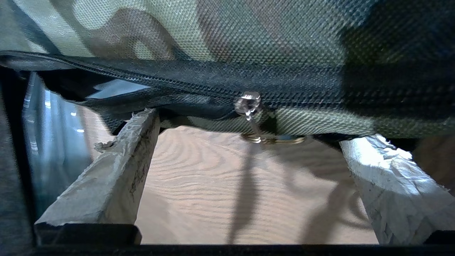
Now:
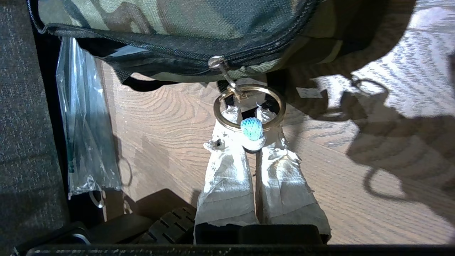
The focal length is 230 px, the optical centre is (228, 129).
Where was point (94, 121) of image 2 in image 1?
[73, 167]
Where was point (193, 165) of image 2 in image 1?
[201, 221]
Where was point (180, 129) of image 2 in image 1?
[182, 177]
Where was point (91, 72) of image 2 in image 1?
[69, 110]
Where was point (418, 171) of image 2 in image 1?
out of view
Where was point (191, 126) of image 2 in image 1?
[198, 173]
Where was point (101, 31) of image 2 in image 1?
[79, 60]
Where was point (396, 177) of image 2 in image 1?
out of view
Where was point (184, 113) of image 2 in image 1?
[188, 157]
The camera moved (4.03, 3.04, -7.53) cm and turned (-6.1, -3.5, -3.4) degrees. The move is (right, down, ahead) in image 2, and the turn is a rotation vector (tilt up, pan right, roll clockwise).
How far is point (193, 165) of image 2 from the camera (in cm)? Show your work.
Match in image 1: (201, 221)
Lens distortion: small
Without the rotation = (201, 221) rotated by (6.1, 3.5, 3.4) degrees = (211, 192)
Shift in y = 192 − 165 = 27 px
Pixels from centre = 192 − 129 = 63 px
Depth = (focal length × move down − pixels from centre × move ahead) ÷ shift = (230 × 3.04 − 63 × (-7.53)) ÷ 27 = (699.2 − (-474.39)) ÷ 27 = 1173.59 ÷ 27 = 43.5 cm
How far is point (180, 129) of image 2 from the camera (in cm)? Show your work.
Match in image 1: (182, 177)
Lens distortion: small
Without the rotation = (182, 177) rotated by (6.1, 3.5, 3.4) degrees = (195, 149)
Shift in y = 149 − 129 = 20 px
Pixels from centre = 149 − 129 = 20 px
Depth = (focal length × move down − pixels from centre × move ahead) ÷ shift = (230 × 3.04 − 20 × (-7.53)) ÷ 20 = (699.2 − (-150.6)) ÷ 20 = 849.8 ÷ 20 = 42.5 cm
